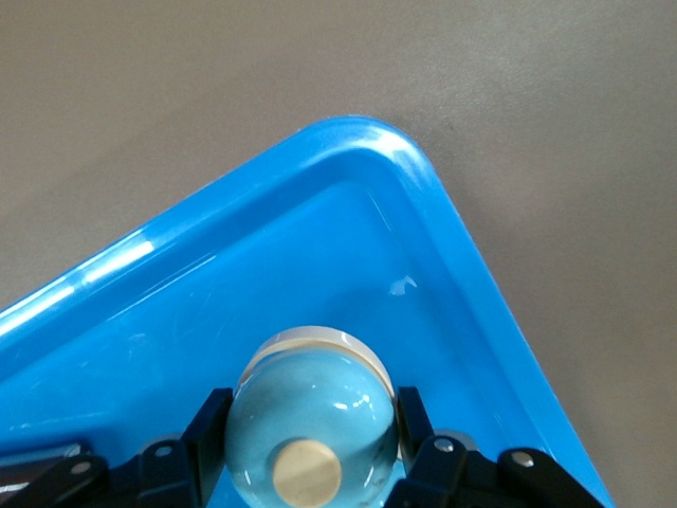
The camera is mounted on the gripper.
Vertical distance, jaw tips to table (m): 0.039
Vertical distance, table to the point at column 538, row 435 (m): 0.029
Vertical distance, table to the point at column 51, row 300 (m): 0.034
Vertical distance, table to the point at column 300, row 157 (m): 0.033
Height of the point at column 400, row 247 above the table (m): 0.000
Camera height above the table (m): 0.195
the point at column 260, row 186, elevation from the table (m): 0.033
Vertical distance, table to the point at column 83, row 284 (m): 0.034
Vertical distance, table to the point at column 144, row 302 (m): 0.000
